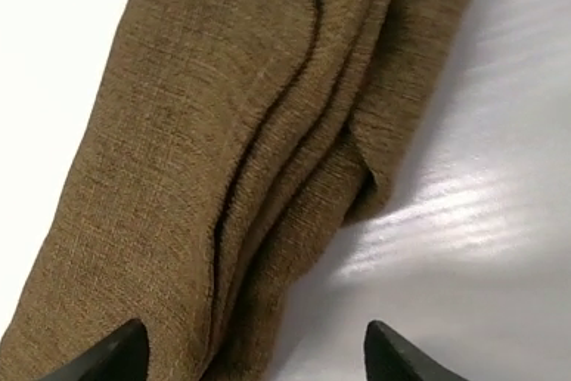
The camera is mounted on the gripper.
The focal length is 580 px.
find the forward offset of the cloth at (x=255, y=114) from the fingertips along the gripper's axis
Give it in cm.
3.9
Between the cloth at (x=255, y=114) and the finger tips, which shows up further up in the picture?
the cloth at (x=255, y=114)
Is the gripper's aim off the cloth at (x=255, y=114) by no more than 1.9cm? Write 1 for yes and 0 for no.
0
